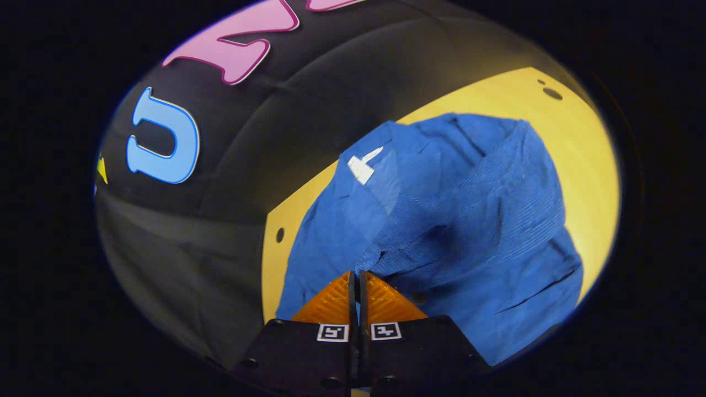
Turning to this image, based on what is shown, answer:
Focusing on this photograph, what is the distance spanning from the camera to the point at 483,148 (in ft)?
0.636

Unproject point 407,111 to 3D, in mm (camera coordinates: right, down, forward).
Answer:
(117, -227, 324)

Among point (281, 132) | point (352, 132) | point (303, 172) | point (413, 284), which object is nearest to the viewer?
point (413, 284)

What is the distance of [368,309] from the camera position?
0.084 metres

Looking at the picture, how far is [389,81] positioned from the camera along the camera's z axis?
251 mm

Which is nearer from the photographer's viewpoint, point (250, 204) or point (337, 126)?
point (337, 126)

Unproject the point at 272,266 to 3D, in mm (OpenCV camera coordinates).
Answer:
(-271, 237, 503)

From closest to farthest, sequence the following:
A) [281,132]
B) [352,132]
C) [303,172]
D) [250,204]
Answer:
[281,132] → [352,132] → [303,172] → [250,204]

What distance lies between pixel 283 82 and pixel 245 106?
8.9cm

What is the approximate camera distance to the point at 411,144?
29.1 cm

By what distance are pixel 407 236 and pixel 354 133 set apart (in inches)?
11.85

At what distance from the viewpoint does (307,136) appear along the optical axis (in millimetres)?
348

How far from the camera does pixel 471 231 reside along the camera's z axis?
5.78 inches

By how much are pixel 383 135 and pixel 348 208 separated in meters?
0.184

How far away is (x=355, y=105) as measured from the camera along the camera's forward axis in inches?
11.67

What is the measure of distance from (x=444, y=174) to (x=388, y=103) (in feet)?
0.672

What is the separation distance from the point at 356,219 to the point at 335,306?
22.8 centimetres

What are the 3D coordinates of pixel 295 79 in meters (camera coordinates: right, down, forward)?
(-0.099, -0.237, 0.216)

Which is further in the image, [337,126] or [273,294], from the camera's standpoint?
[273,294]

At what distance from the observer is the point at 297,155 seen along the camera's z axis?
39.3cm

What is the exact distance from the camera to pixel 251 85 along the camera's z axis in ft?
0.643

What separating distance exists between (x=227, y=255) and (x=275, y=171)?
1.787 ft

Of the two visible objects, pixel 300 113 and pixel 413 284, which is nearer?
pixel 413 284
